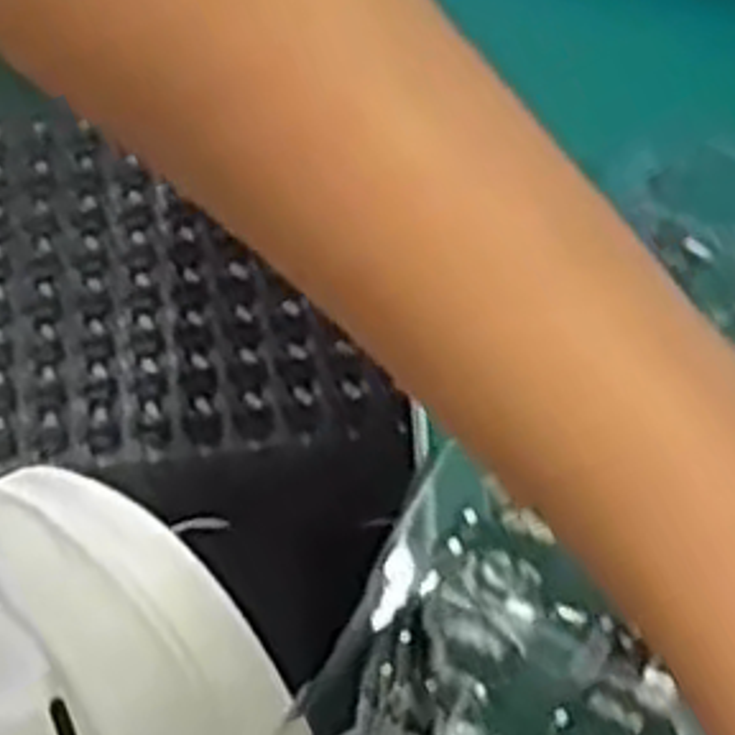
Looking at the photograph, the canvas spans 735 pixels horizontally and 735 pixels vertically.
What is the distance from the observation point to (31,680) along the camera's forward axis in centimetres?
43.5

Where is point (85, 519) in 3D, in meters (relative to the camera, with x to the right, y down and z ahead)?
(-0.090, 0.048, 0.487)

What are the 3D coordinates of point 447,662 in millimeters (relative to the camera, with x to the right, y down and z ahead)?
(16, 60, 312)

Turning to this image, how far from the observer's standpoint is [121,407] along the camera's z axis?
36.66 inches

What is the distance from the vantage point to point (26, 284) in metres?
0.973

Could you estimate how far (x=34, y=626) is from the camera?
44.4 cm

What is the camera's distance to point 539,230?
189 mm

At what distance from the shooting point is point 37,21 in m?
0.209

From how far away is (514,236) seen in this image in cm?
18.9

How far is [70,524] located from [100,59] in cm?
29.2

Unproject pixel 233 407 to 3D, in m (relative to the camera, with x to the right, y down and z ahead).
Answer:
(-0.082, 0.024, 0.932)

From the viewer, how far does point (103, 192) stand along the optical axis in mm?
1010

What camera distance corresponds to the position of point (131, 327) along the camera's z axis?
0.960 m
